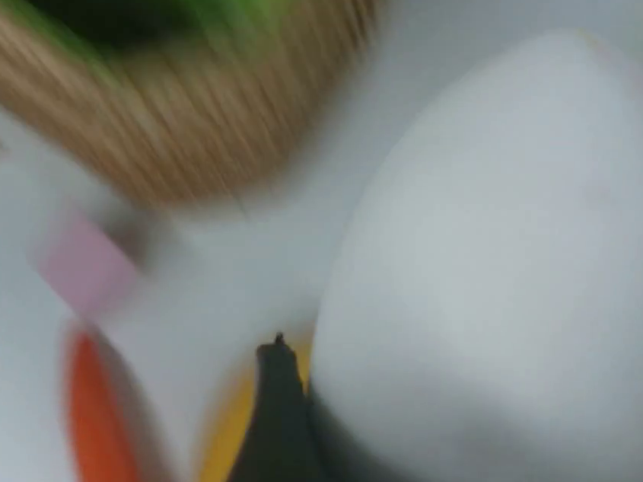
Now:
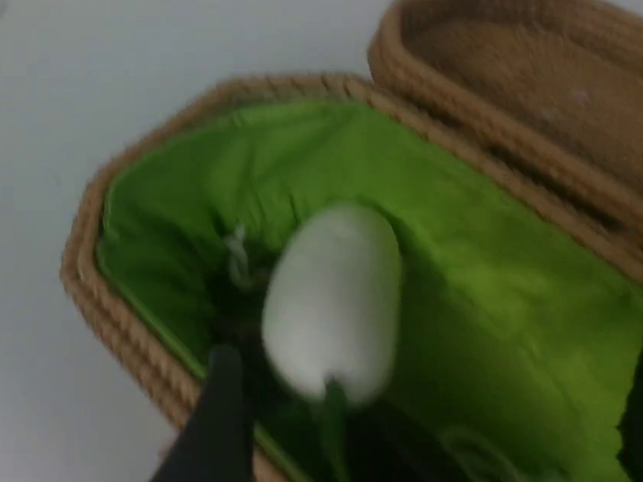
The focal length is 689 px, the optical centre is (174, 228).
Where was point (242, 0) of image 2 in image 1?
out of view
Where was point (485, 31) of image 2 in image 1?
out of view
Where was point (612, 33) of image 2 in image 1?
out of view
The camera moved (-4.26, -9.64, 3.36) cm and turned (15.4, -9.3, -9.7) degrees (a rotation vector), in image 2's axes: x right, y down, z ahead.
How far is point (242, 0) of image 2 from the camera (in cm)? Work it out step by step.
Same point in image 1: out of view, so can't triangulate
Estimated depth ~ 54.6 cm
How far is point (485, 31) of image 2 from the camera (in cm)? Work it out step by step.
Same point in image 1: out of view, so can't triangulate
Estimated depth ~ 39.1 cm
